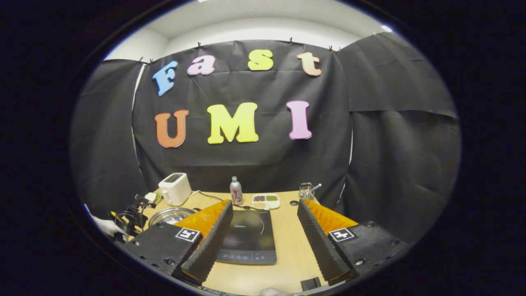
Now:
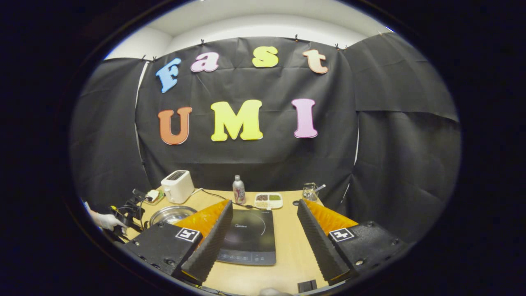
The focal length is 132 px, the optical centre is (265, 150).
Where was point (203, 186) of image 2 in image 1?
[200, 189]
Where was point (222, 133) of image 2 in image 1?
[218, 135]
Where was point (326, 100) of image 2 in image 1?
[319, 102]
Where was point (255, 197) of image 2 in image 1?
[253, 198]
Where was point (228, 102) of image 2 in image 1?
[224, 105]
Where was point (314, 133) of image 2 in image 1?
[309, 134]
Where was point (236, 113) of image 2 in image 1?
[231, 116]
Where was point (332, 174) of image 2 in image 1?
[327, 174]
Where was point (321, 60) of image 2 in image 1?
[315, 62]
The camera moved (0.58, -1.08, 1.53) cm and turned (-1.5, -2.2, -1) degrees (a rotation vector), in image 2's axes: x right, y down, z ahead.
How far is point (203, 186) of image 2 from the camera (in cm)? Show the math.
Match in image 1: (200, 189)
Lens distortion: too large to triangulate
Estimated depth ≈ 93.8 cm
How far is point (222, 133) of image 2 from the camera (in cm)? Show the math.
Match in image 1: (218, 135)
Lens distortion: small
Without the rotation = (218, 135) rotated by (1.5, 2.2, 1) degrees = (224, 131)
Shift in x = 224 - 222 = 2 px, too small to triangulate
Estimated depth ≈ 88.1 cm
